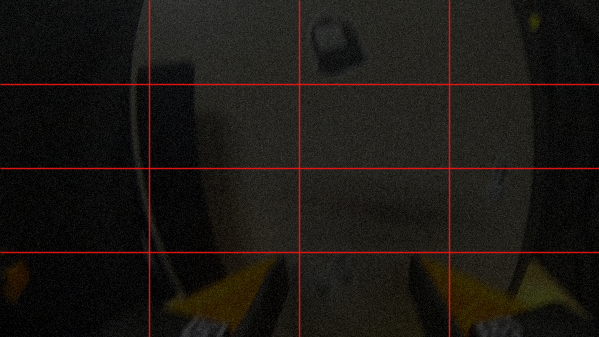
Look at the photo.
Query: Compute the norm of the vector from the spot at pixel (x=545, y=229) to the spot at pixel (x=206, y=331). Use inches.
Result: ~40.9 inches
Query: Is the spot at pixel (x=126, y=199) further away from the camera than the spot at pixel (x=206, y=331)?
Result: Yes
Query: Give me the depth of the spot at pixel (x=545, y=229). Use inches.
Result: ~23.9 inches
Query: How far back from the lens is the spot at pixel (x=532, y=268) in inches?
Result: ~19.1 inches
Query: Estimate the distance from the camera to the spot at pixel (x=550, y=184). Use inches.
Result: ~23.5 inches
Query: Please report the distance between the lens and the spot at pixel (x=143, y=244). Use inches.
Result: ~30.5 inches
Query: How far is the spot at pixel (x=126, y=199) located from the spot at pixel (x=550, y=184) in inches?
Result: ~55.5 inches
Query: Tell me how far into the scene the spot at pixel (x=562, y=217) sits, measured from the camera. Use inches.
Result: ~22.4 inches
